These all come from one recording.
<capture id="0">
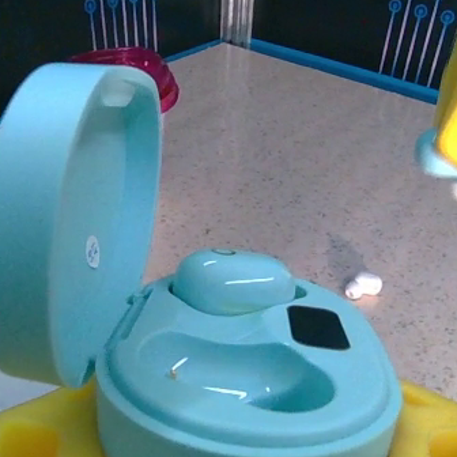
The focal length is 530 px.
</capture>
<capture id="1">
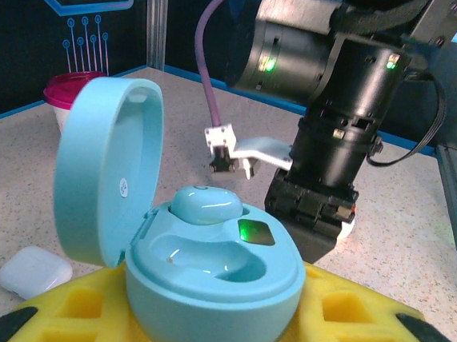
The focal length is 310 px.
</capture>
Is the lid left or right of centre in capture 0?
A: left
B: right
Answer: A
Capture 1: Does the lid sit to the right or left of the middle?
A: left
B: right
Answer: A
